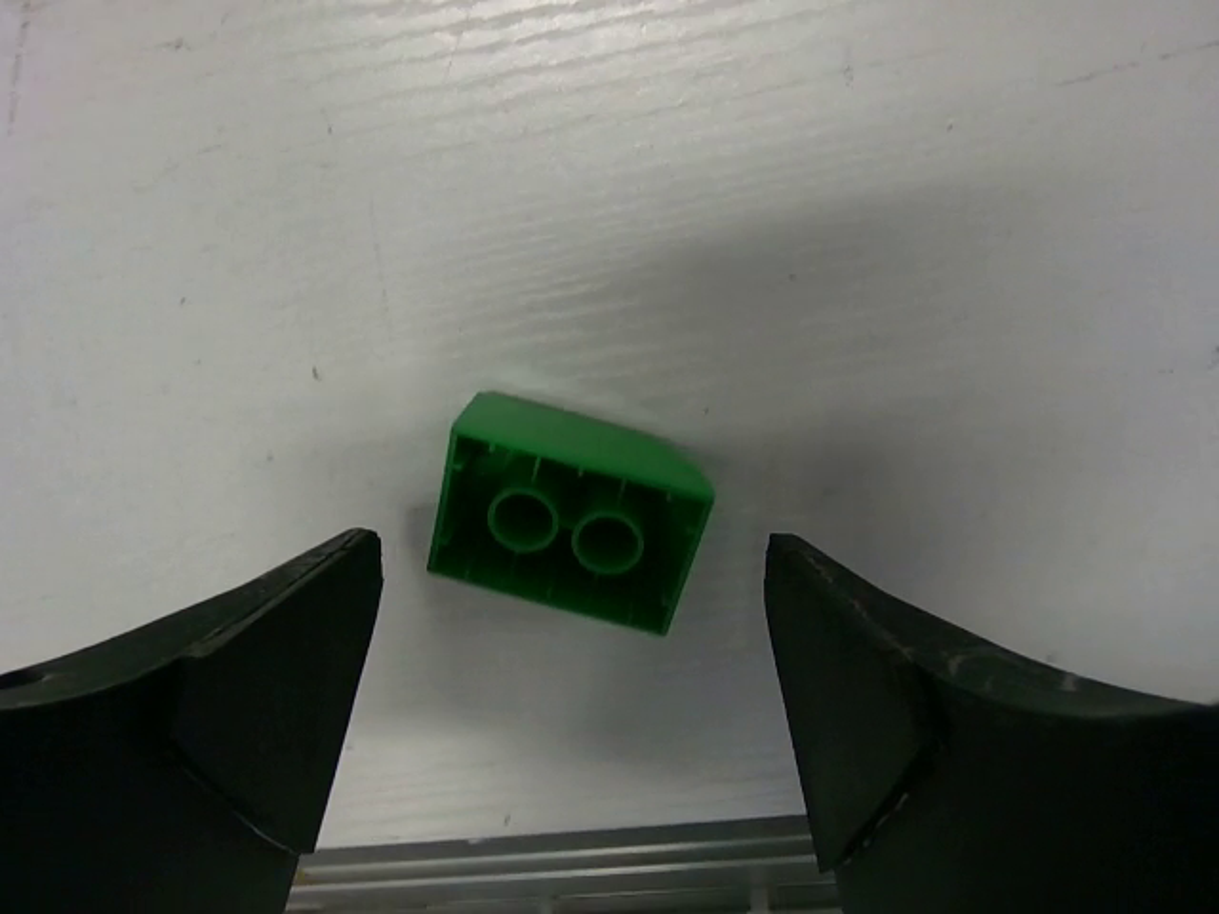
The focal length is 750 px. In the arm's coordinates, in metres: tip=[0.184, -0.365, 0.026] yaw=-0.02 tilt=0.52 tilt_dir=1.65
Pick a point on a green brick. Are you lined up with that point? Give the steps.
Green brick: at (574, 513)
Where the gripper would land: (568, 548)
Error right in the image ≈ 0.002 m
Error up in the image ≈ 0.011 m
Image right, in the arm's axes = (cos(yaw), sin(yaw)) = (cos(-0.02), sin(-0.02)) = (1.000, -0.020)
Image up, in the arm's axes = (-sin(yaw), cos(yaw)) = (0.020, 1.000)
Move = error right × image right + error up × image up = 0.002 × (1.000, -0.020) + 0.011 × (0.020, 1.000) = (0.002, 0.011) m
Goal = tip + move = (0.184, -0.365) + (0.002, 0.011) = (0.186, -0.354) m
Distance to move = √(0.002² + 0.011²) = 0.011 m
Lined up (within 0.02 m)? 0.011 < 0.02, so yes
